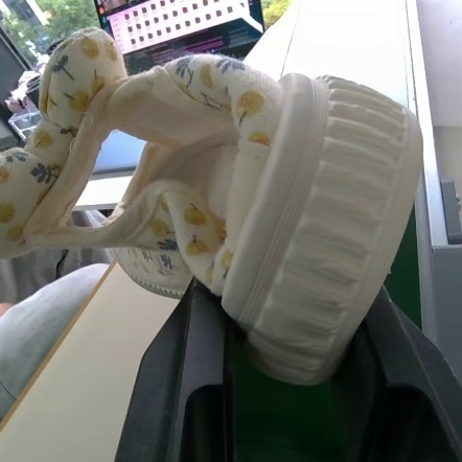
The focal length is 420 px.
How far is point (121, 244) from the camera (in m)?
0.099
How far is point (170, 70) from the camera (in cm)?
8.0
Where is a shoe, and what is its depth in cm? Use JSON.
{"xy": [271, 192], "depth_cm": 6.0}
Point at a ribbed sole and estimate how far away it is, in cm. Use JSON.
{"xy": [326, 220], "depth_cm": 6.1}
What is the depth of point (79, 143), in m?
0.093
